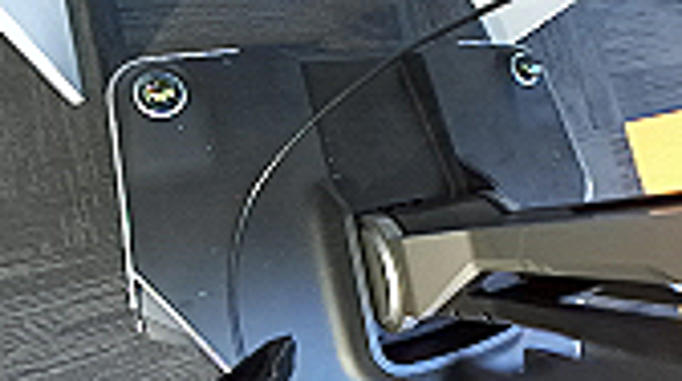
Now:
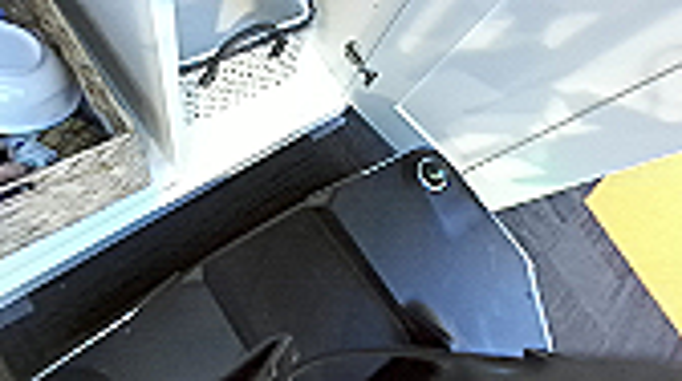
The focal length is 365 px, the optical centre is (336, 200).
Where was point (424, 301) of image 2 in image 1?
[478, 162]
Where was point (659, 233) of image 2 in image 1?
out of view
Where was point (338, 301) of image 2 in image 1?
[400, 135]
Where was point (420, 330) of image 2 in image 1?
[467, 181]
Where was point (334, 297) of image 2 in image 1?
[397, 131]
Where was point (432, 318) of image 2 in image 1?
[481, 178]
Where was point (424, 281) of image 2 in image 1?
[484, 148]
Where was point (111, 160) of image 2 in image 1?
out of view
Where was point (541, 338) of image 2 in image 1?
hidden
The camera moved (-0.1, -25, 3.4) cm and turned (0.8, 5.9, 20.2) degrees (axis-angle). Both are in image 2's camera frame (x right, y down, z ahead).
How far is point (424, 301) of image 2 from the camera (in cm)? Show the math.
In image 1: (478, 162)
Lens distortion: small
Without the rotation = (478, 162) rotated by (-0.8, -5.9, -20.2) degrees = (417, 129)
Shift in y = 129 - 301 = -172 px
Pixels from centre = 129 - 200 = -71 px
Depth = (focal length * move down - pixels from centre * move ahead) / shift = (365 * (-25) - (-71) * 3.4) / (-172) = (-9125 - (-241.4)) / (-172) = -8883.6 / (-172) = 51.6 cm
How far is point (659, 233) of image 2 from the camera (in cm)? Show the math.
In image 1: out of view, so can't triangulate
Depth by eye: about 99.8 cm
